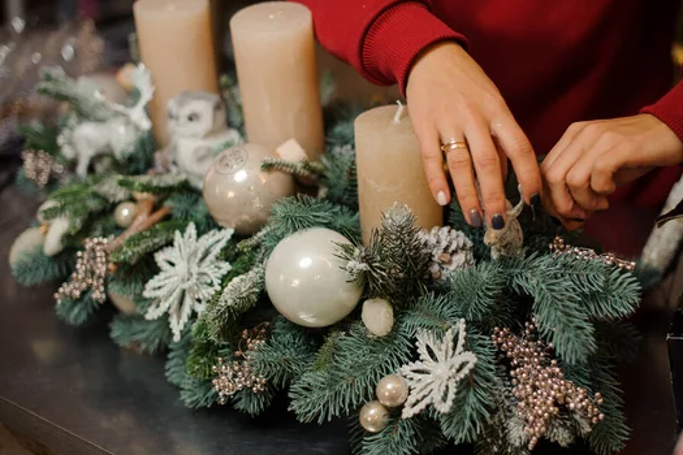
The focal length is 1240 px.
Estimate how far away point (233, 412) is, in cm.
100.9
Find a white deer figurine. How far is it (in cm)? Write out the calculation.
Location: (109, 129)
Edges: (69, 159), (154, 89)
Size in pixels = √((154 − 69)² + (159 − 89)²) = 110 px
True size ≈ 10.3 cm
Distance from the camera = focal length × true size ÷ size in pixels = 1240 × 10.3 ÷ 110 = 116.1 cm
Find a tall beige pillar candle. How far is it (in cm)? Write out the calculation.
Location: (279, 74)
Edges: (264, 3), (310, 157)
Size in pixels = √((310 − 264)² + (157 − 3)²) = 161 px
True size ≈ 13.9 cm
Distance from the camera = focal length × true size ÷ size in pixels = 1240 × 13.9 ÷ 161 = 107.1 cm
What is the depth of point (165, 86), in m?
1.16
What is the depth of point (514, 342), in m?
0.94
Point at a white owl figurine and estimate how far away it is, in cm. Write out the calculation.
Location: (195, 134)
Edges: (187, 178), (206, 92)
Size in pixels = √((206 − 187)² + (178 − 92)²) = 88 px
True size ≈ 7.8 cm
Distance from the camera = focal length × true size ÷ size in pixels = 1240 × 7.8 ÷ 88 = 109.9 cm
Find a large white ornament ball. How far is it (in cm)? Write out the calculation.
Location: (311, 278)
Edges: (293, 234), (328, 325)
Size in pixels = √((328 − 293)² + (325 − 234)²) = 97 px
True size ≈ 7.4 cm
Distance from the camera = focal length × true size ÷ size in pixels = 1240 × 7.4 ÷ 97 = 94.6 cm
